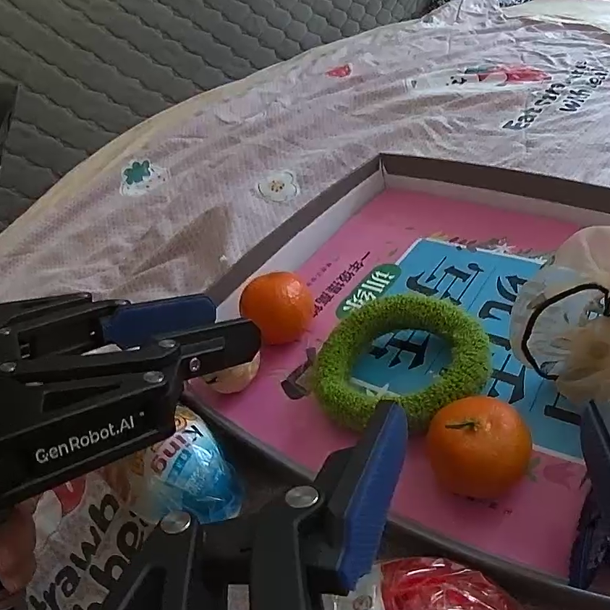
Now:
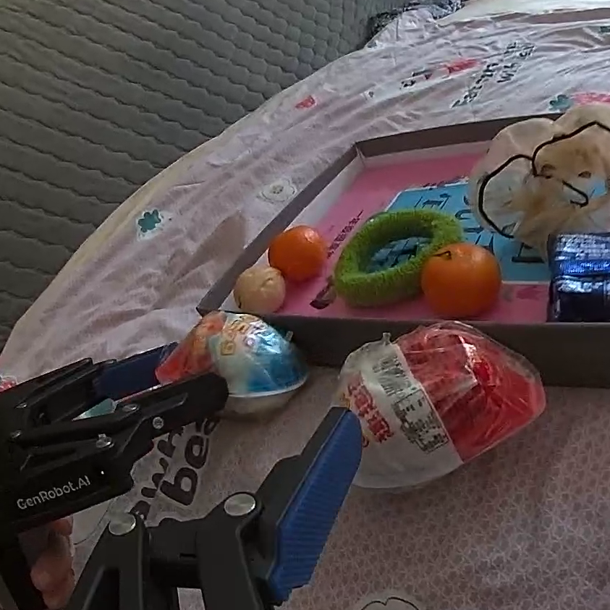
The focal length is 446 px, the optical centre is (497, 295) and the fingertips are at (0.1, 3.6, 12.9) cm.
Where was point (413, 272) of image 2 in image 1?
[417, 415]
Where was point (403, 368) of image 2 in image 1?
out of view
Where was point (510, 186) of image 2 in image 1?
[568, 315]
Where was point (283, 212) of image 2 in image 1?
[276, 231]
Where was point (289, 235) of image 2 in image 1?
[267, 285]
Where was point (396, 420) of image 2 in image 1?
out of view
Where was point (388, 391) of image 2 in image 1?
out of view
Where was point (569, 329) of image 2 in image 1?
[605, 602]
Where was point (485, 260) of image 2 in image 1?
[516, 441]
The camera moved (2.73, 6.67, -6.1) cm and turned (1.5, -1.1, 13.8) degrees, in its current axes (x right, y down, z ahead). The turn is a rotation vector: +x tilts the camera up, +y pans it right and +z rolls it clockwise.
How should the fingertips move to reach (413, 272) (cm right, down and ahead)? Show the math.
In image 1: (417, 415)
Lens distortion: small
Without the rotation = (417, 415) rotated by (-1.5, 1.1, -13.8) degrees = (458, 442)
Disparity in y = 442 - 272 = 170 px
Pixels from centre = 442 - 295 = 147 px
Depth = (focal length * move down - pixels from centre * move ahead) / disparity = (446 * 6.67 - 147 * (-6.1)) / 170 = (2974.82 - (-896.7)) / 170 = 3871.52 / 170 = 22.8 cm
Right of the camera = (x - centre x) * depth / focal length = (413 - 497) * 22.8 / 446 = -4.3 cm
Down from the camera = (y - centre y) * depth / focal length = (272 - 295) * 22.8 / 446 = -1.2 cm
Offset = (right, down, depth) - fingertips = (-4.3, -1.2, 22.8) - (0.1, 3.6, 12.9) = (-4.4, -4.8, 9.9) cm
Between the fingers? no
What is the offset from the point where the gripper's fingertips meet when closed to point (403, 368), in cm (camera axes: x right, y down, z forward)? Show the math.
In image 1: out of view, so can't triangulate
Depth by eye: about 13.7 cm
Right of the camera = (x - centre x) * depth / focal length = (403 - 497) * 13.7 / 446 = -2.9 cm
Down from the camera = (y - centre y) * depth / focal length = (368 - 295) * 13.7 / 446 = 2.2 cm
Offset = (right, down, depth) - fingertips = (-2.9, 2.2, 13.7) - (0.1, 3.6, 12.9) = (-3.0, -1.4, 0.8) cm
Between the fingers? maybe
